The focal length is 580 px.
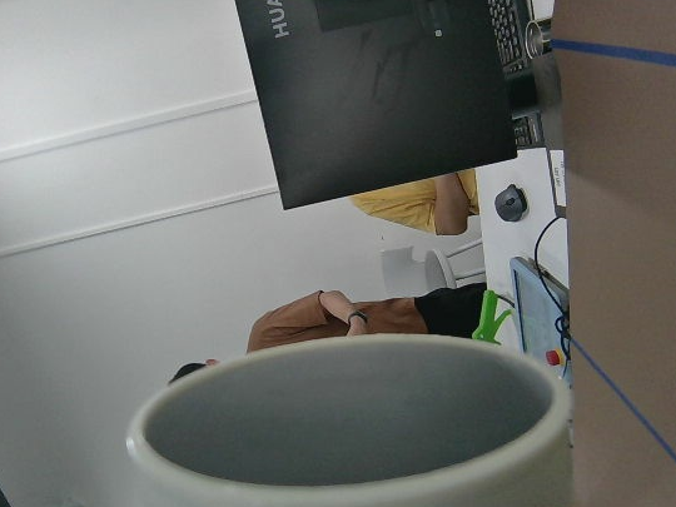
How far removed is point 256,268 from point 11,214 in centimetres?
112.6

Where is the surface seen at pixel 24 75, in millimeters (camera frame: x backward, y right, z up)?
(-2359, -1303, 739)

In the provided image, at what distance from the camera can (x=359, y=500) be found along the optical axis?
0.09 m

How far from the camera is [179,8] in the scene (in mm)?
2341

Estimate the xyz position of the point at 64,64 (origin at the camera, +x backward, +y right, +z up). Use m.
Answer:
(-2.363, -1.135, 0.785)

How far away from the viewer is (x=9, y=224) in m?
2.57

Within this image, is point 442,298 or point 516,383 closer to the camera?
point 516,383

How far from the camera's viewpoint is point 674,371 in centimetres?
58.1

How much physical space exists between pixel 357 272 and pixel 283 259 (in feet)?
1.22

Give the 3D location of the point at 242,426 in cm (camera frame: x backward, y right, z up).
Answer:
(-14.3, -2.4, -4.3)

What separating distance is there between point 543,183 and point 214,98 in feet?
5.83

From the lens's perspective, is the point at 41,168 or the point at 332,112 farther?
the point at 41,168

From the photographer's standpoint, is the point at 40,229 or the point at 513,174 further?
the point at 40,229

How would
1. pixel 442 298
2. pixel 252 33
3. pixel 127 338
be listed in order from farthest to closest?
pixel 127 338
pixel 442 298
pixel 252 33

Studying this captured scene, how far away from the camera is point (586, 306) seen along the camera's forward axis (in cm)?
74.4

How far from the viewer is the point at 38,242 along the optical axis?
260.6 centimetres

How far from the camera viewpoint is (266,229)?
2717mm

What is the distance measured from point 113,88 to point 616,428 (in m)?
2.32

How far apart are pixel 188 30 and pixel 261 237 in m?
0.95

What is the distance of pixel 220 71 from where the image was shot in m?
2.45

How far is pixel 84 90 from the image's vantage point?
7.907 feet

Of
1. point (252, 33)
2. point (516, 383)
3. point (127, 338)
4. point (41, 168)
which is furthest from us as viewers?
point (127, 338)

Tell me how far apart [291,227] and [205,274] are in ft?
1.55
